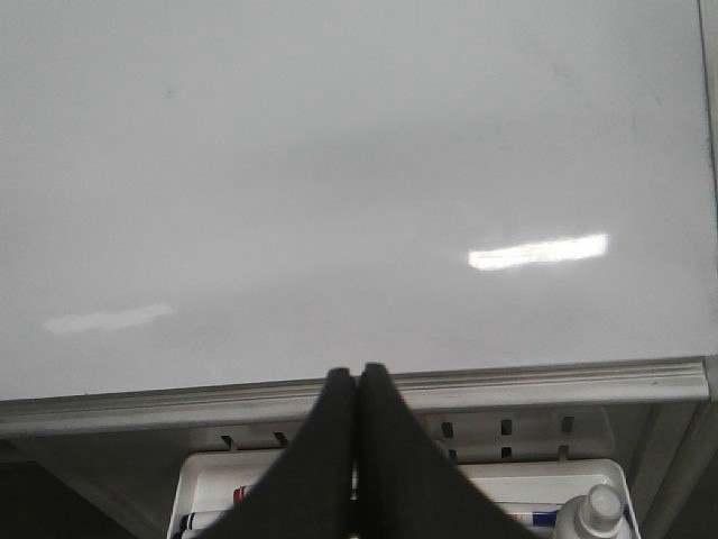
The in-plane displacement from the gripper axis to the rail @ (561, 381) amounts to 93 mm right and 73 mm down.
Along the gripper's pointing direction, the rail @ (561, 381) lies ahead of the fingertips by 121 mm.
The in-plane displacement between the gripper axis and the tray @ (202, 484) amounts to 122 mm left and 244 mm down.
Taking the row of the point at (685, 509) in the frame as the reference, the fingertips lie above it.
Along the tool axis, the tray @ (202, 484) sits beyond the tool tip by 243 mm.
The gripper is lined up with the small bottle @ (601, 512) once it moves 120 mm right and 145 mm down.
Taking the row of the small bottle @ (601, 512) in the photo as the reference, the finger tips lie above it.
